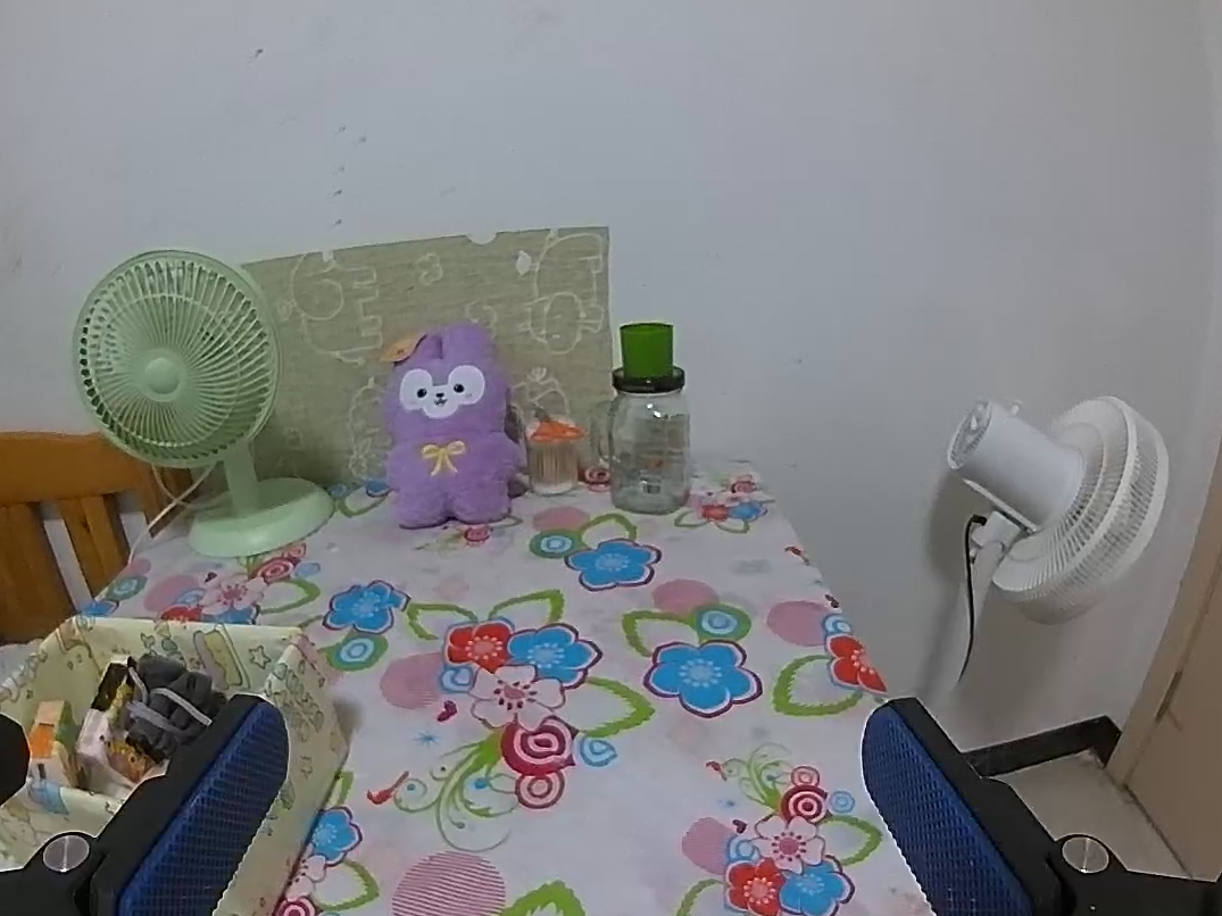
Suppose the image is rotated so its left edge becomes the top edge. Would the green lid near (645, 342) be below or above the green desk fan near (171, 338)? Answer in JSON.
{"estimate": "below"}
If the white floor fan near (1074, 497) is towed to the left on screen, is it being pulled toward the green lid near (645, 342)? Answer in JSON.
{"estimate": "yes"}
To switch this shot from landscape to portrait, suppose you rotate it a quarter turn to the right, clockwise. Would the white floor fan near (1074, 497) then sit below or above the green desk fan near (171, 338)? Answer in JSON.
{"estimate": "below"}
